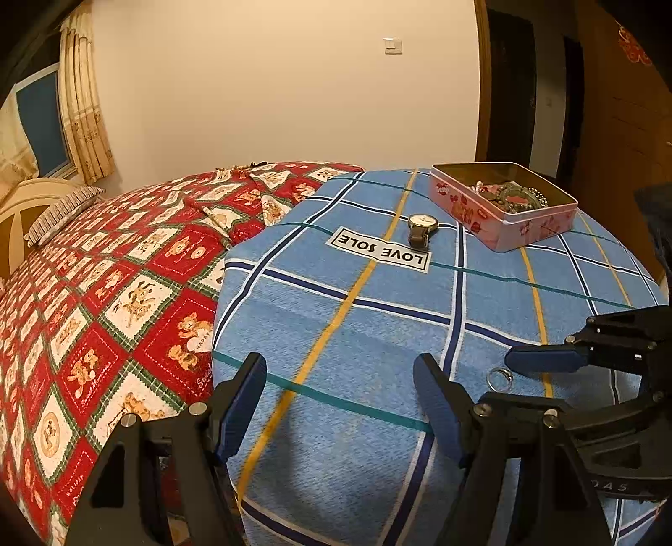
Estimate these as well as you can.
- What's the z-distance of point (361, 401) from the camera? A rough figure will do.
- Somewhere near 13 centimetres.
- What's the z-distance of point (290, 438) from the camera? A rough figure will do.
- Somewhere near 12 centimetres.
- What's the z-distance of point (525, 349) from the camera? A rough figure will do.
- Somewhere near 13 centimetres.
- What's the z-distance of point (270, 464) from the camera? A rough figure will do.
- Somewhere near 11 centimetres.
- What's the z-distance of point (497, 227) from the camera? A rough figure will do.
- Somewhere near 23 centimetres.
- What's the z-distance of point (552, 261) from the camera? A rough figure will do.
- Somewhere near 22 centimetres.
